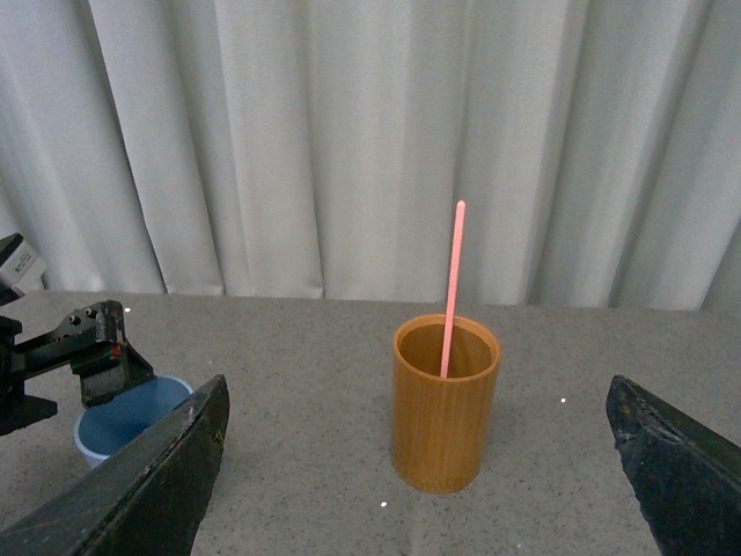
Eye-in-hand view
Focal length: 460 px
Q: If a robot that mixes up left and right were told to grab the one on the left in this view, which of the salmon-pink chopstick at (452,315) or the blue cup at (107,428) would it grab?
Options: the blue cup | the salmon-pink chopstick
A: the salmon-pink chopstick
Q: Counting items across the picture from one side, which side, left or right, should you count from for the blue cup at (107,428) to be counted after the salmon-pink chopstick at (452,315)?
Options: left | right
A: right
